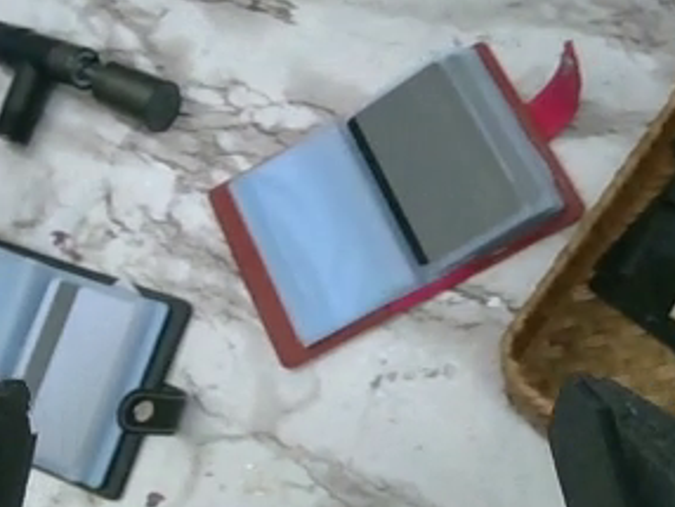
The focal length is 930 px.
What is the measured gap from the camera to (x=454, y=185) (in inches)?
16.80

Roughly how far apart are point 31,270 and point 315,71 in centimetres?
18.1

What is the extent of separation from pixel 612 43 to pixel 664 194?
0.084 metres

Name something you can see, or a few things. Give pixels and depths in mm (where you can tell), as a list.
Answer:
- wicker tray (546,380)
- grey card (388,192): 439 mm

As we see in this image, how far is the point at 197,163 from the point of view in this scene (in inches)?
19.26

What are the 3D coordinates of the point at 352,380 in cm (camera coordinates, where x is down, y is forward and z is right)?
(6.0, 43.2, 0.7)

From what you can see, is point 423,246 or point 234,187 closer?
point 423,246

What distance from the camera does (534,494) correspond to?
39.6cm

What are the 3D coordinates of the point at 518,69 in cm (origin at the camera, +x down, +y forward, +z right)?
(-9.0, 45.6, 8.8)

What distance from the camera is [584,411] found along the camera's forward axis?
141mm

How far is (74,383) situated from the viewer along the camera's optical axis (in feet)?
1.503

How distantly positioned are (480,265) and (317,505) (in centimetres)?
13.3

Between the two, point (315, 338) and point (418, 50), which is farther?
point (418, 50)

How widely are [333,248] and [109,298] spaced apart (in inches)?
4.69

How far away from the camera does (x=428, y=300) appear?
0.434 m

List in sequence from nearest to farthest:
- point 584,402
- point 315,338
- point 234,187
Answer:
point 584,402 → point 315,338 → point 234,187

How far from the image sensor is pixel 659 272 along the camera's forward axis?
403mm

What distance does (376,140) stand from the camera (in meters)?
0.448
